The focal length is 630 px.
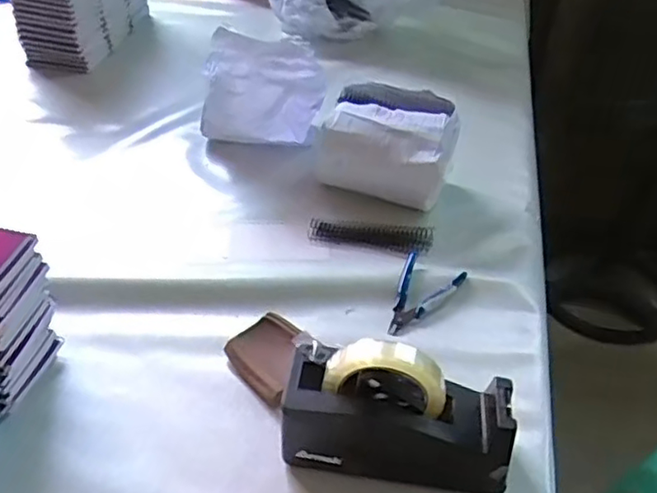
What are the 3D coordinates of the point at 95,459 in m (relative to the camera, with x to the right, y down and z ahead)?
(-0.223, 0.204, 0.591)

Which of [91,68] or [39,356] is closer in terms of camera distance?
[39,356]

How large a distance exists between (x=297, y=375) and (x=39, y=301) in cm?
28.1

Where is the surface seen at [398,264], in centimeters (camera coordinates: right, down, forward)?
(8.8, 2.2, 79.8)

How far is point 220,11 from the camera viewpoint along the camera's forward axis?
150.4 cm

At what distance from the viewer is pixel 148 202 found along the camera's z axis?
128.6 centimetres

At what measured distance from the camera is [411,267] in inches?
31.44

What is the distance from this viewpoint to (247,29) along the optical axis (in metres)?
1.459

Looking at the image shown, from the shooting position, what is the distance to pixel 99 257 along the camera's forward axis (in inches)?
54.81

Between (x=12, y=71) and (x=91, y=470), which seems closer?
(x=91, y=470)

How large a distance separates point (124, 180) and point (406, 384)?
933 mm

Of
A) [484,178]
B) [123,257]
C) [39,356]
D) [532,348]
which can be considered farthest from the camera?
[123,257]

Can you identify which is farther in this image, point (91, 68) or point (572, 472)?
point (572, 472)

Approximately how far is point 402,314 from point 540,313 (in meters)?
0.161

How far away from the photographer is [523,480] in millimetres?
588

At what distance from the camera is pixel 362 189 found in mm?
902

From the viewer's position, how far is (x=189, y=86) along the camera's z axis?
1372mm

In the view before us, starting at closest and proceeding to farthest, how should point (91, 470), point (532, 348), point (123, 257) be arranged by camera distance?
point (91, 470)
point (532, 348)
point (123, 257)

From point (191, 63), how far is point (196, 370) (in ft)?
2.865

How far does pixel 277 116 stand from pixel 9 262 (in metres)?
0.478

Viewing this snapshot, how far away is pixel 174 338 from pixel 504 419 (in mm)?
369

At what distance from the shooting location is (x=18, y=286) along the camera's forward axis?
0.579 metres

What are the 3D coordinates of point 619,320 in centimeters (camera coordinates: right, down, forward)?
(88.1, 22.4, 195.2)
